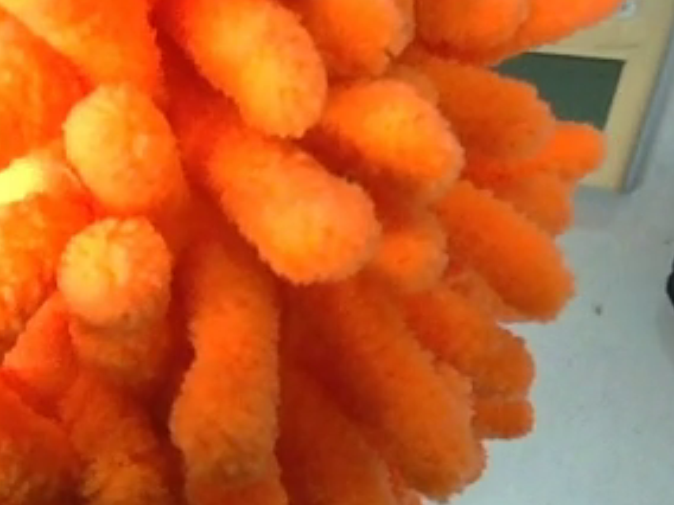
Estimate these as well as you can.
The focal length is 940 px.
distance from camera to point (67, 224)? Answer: ~78mm
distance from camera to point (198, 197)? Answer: ~85mm
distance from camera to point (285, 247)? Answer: ~79mm
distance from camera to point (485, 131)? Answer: ~106mm
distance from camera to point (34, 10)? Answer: ~75mm
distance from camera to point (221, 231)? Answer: ~85mm
